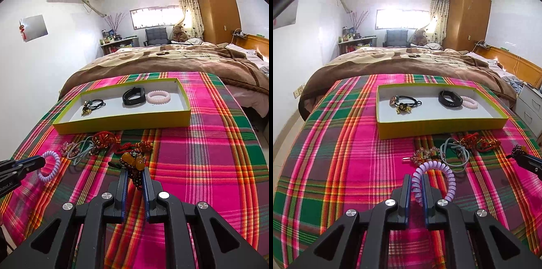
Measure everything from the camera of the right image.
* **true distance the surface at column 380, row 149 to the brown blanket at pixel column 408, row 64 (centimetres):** 77.1
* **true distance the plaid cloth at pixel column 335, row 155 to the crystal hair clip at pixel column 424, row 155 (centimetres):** 13.4
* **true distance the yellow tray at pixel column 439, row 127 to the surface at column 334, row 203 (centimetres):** 18.8
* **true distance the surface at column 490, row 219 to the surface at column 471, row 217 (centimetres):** 1.2
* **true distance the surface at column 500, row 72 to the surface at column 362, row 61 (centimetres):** 139.7
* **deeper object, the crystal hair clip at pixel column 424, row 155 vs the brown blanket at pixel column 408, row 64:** brown blanket
